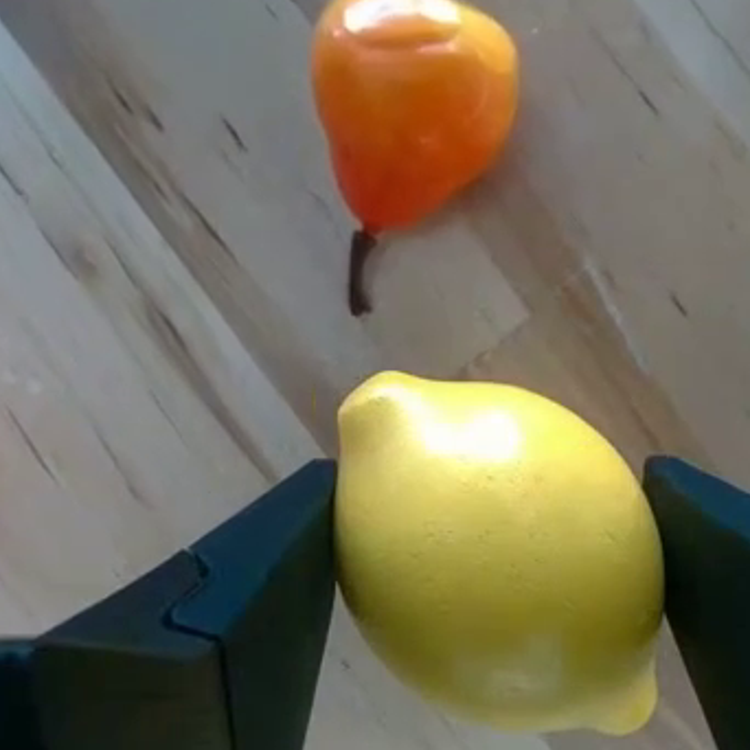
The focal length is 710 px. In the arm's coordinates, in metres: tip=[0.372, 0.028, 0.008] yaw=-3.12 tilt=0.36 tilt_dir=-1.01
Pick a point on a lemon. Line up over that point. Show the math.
Lemon: at (501, 571)
Going straight down, the gripper lands at: (504, 483)
Gap right in the picture ≈ 0.002 m
Gap up in the picture ≈ -0.005 m
Picture right, in the arm's axes = (cos(yaw), sin(yaw)) = (cos(-3.12), sin(-3.12)) = (-1.000, -0.022)
Picture up, in the arm's axes = (-sin(yaw), cos(yaw)) = (0.022, -1.000)
Move = gap right × picture right + gap up × picture up = 0.002 × (-1.000, -0.022) + (-0.005) × (0.022, -1.000) = (-0.002, 0.005) m
Goal = tip + move = (0.372, 0.028) + (-0.002, 0.005) = (0.370, 0.033) m
Length of the move = √((-0.002)² + 0.005²) = 0.005 m
Lined up before moving (within 0.02 m)? 0.005 < 0.02, so yes
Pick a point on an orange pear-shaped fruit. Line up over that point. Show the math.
Orange pear-shaped fruit: at (413, 51)
Going straight down, the gripper lands at: (504, 483)
Gap right in the picture ≈ -0.012 m
Gap up in the picture ≈ 0.061 m
Picture right, in the arm's axes = (cos(yaw), sin(yaw)) = (cos(-3.12), sin(-3.12)) = (-1.000, -0.022)
Picture up, in the arm's axes = (-sin(yaw), cos(yaw)) = (0.022, -1.000)
Move = gap right × picture right + gap up × picture up = -0.012 × (-1.000, -0.022) + 0.061 × (0.022, -1.000) = (0.013, -0.061) m
Goal = tip + move = (0.372, 0.028) + (0.013, -0.061) = (0.385, -0.033) m
Length of the move = √(0.013² + (-0.061)²) = 0.062 m
Lined up before moving (within 0.02 m)? 0.062 ≥ 0.02, so no
